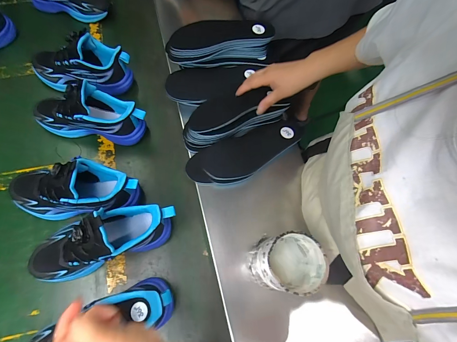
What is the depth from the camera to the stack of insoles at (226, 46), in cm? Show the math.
Edges: (166, 44), (269, 43)
Actual span parallel to the image plane ≈ 23.2 cm
Span in the image = sqrt((269 - 166)^2 + (44 - 43)^2) = 103 px
Focal length ≈ 260 px
Depth = focal length * actual span / span in the image = 260 * 23.2 / 103 = 58.6 cm
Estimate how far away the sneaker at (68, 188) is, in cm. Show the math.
Edges: (15, 204), (138, 180)
Actual span parallel to the image plane ≈ 22.6 cm
Span in the image = sqrt((138 - 15)^2 + (204 - 180)^2) = 125 px
Depth = focal length * actual span / span in the image = 260 * 22.6 / 125 = 47.0 cm
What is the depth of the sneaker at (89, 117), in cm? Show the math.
Edges: (33, 110), (146, 126)
Actual span parallel to the image plane ≈ 23.5 cm
Span in the image = sqrt((146 - 33)^2 + (126 - 110)^2) = 114 px
Depth = focal length * actual span / span in the image = 260 * 23.5 / 114 = 53.6 cm
